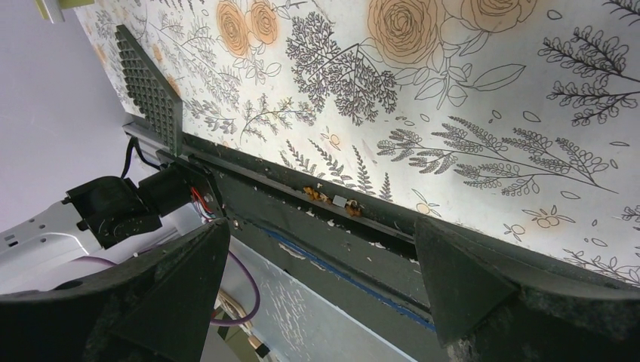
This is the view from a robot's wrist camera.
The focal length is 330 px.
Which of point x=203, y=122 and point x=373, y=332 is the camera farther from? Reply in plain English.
Ranking point x=203, y=122 and point x=373, y=332 by depth, the farther comes out as point x=203, y=122.
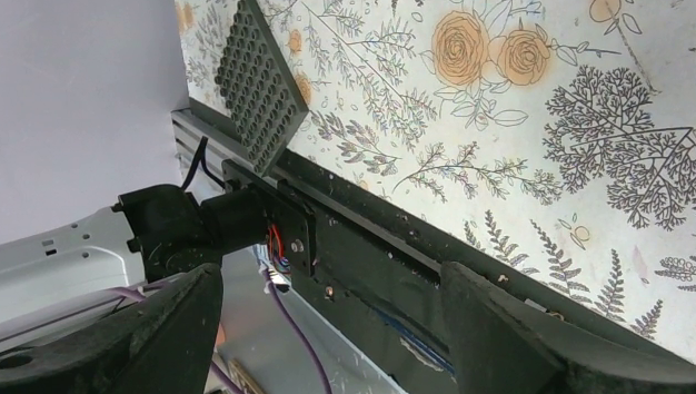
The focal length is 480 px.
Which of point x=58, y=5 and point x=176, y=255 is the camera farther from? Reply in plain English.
Ranking point x=58, y=5 and point x=176, y=255 by depth, the farther comes out as point x=58, y=5.
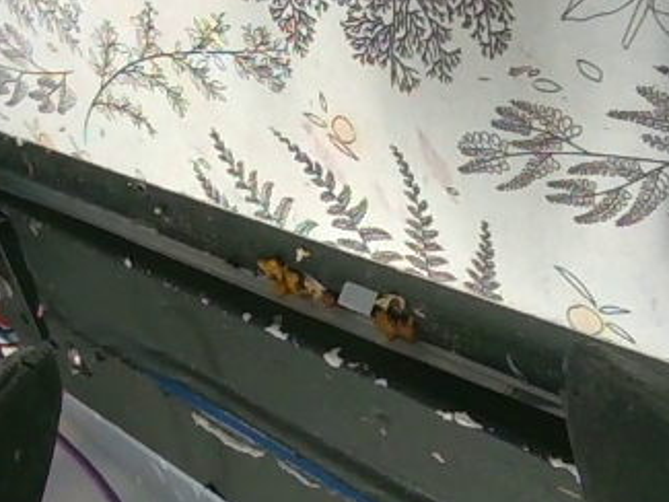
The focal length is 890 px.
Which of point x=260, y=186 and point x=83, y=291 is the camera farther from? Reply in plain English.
Ranking point x=260, y=186 and point x=83, y=291 by depth, the farther comes out as point x=83, y=291.
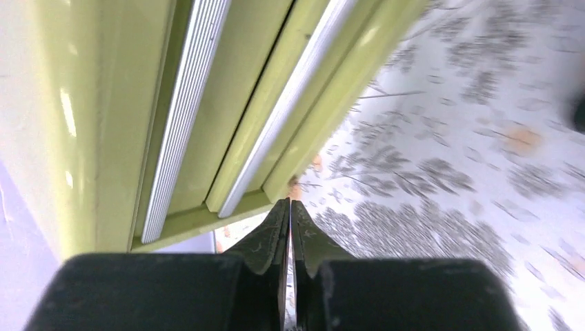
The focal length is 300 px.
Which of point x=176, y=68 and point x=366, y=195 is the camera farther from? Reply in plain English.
Ranking point x=176, y=68 and point x=366, y=195 by depth, the farther comes out as point x=366, y=195.
